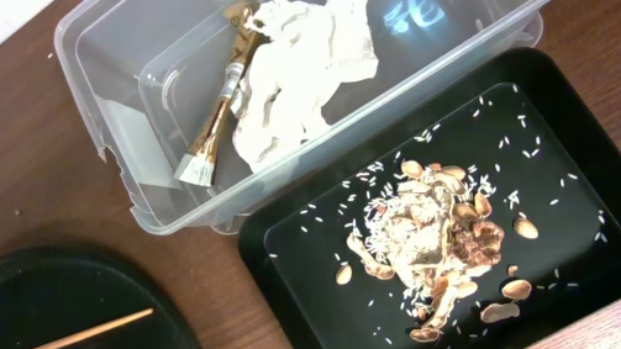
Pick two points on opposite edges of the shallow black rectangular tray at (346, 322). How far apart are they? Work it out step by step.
Real size ≈ 27.6 cm
Edge pixels: (287, 333), (614, 147)
Apparent size = sqrt((614 - 287)^2 + (333 - 147)^2) = 376 px
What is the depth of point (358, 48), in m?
0.335
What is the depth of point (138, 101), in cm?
36.7
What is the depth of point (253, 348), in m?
0.362
